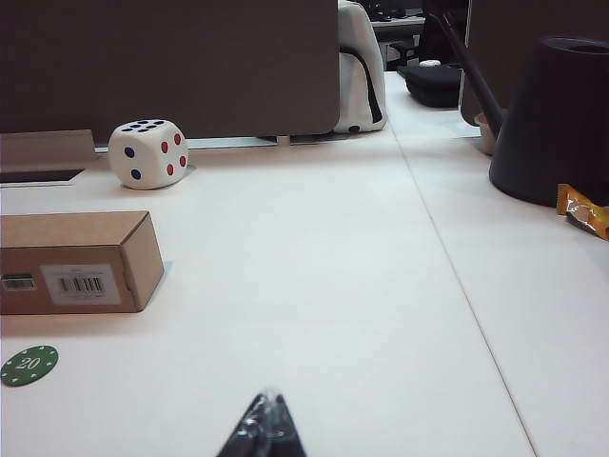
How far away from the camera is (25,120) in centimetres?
75.5

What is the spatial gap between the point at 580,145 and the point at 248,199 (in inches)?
15.43

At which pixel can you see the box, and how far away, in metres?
(77, 262), 0.352 metres

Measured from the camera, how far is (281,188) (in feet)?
1.972

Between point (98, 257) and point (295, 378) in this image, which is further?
point (98, 257)

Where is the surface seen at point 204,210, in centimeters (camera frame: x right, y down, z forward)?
(-13.4, -2.1, 54.8)

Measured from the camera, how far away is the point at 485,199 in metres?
0.538

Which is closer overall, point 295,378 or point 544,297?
point 295,378

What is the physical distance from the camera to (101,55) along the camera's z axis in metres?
0.695

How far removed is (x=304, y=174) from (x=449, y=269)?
29.7 centimetres

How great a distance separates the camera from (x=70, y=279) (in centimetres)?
36.0

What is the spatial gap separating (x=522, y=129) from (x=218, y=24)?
46.2 cm

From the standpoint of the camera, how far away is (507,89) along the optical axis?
0.677 metres

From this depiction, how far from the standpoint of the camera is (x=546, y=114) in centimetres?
48.5

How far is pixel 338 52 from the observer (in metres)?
0.680

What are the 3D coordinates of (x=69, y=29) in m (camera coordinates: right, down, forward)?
(-0.375, -0.308, 0.677)

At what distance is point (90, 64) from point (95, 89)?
3.9 cm

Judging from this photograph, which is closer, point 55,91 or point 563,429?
point 563,429

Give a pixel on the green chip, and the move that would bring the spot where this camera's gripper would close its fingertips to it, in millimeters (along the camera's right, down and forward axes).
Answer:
(29,364), offset (-201, 65, 228)

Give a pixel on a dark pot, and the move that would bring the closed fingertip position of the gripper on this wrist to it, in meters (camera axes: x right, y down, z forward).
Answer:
[552,114], offset (0.277, -0.161, 0.385)
